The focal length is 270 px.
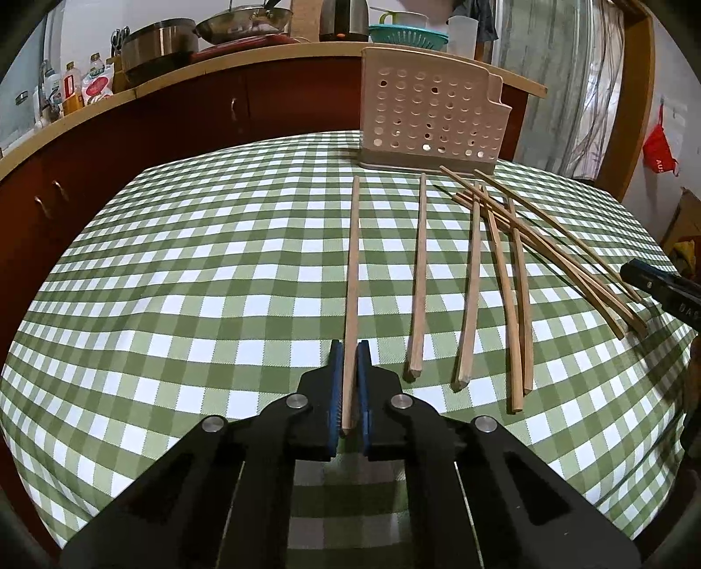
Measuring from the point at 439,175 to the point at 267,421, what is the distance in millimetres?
314

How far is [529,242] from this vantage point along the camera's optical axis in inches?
7.95

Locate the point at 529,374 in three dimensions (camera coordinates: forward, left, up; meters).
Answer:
(0.113, -0.095, -0.048)

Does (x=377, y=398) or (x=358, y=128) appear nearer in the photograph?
(x=377, y=398)

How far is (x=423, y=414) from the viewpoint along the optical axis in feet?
0.229

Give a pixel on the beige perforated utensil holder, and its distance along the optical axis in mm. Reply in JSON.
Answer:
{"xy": [432, 114], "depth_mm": 245}

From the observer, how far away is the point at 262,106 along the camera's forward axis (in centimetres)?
53.6

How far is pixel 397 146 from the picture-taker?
10.88 inches

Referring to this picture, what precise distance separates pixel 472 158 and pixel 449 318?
241 mm

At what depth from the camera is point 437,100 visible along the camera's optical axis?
0.232 metres

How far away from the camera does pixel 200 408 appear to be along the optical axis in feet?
0.343

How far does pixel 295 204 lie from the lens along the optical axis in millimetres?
232

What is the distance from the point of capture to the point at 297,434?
0.065m

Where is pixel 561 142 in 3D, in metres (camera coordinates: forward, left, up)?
(1.121, -1.322, 0.873)

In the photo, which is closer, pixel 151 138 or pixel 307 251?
pixel 307 251

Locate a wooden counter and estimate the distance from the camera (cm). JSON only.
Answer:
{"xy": [263, 57], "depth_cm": 43.2}

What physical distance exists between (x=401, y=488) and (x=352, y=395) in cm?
4.9

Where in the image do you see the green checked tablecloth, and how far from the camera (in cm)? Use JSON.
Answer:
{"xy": [197, 272], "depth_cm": 16.8}

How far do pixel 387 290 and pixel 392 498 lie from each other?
0.377ft

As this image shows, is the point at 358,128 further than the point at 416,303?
Yes
